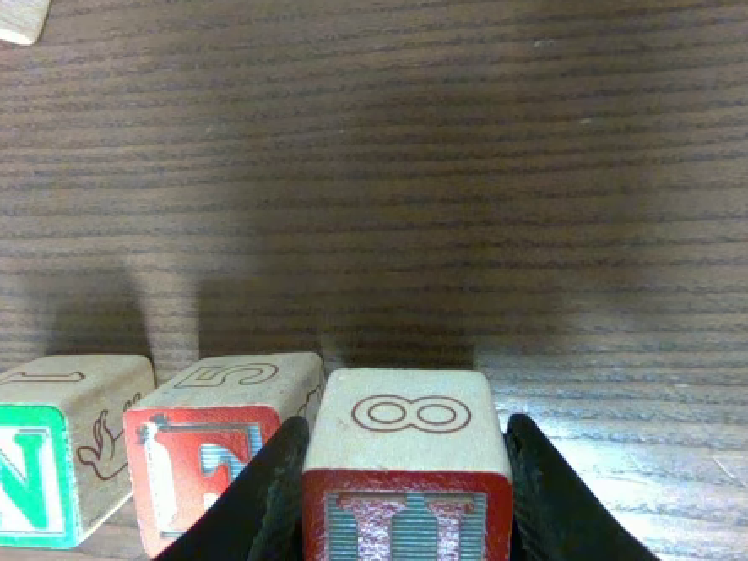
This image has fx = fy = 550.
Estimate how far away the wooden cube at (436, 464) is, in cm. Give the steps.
Actual size ≈ 2.8 cm
Endpoints: (304, 464), (509, 464)
Size in the image = 509 − 304 = 205 px
Depth = focal length × actual size ÷ size in the image = 550 × 2.8 ÷ 205 = 7.5 cm
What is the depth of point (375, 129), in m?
0.115
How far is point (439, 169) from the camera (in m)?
0.115
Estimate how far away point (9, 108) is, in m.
0.125
